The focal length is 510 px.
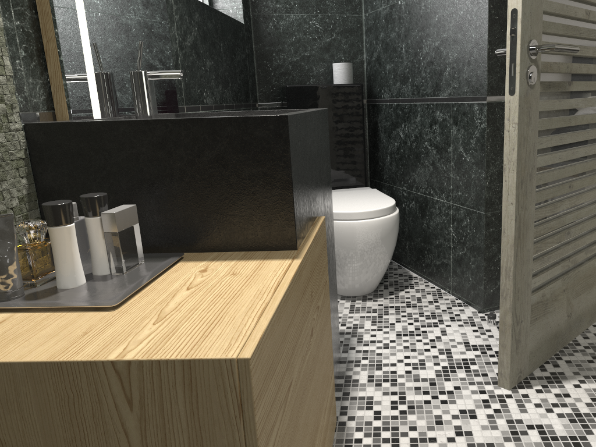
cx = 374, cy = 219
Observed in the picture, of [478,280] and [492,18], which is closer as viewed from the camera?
[492,18]

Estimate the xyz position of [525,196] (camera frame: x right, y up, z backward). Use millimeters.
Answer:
(533, 82, -1787)

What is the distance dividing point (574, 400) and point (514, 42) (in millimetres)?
1268

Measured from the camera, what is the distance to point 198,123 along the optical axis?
1.17m

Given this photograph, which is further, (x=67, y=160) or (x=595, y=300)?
(x=595, y=300)

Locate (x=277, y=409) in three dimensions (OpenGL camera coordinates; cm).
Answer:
(-17, -33, -89)

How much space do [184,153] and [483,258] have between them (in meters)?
1.70

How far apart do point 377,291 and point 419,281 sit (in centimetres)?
29

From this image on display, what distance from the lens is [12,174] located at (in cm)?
114

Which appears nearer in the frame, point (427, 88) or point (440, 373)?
point (440, 373)

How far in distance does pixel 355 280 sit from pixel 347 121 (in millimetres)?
1103

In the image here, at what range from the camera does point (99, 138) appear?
46.6 inches

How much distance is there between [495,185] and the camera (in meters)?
2.46

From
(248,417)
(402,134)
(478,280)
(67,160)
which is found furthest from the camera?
(402,134)

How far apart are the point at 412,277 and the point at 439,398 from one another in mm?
1305

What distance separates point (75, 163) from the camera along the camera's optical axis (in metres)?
1.20

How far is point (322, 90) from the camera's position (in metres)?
3.19

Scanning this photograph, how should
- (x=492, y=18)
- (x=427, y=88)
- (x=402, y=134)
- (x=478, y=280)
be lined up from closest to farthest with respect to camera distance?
(x=492, y=18), (x=478, y=280), (x=427, y=88), (x=402, y=134)

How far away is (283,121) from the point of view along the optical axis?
1.16 meters

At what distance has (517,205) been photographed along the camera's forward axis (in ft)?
5.75

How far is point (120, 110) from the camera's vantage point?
153cm

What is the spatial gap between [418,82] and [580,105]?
1.09 metres

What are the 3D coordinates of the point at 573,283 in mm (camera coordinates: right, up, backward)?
(860, -277, -2196)
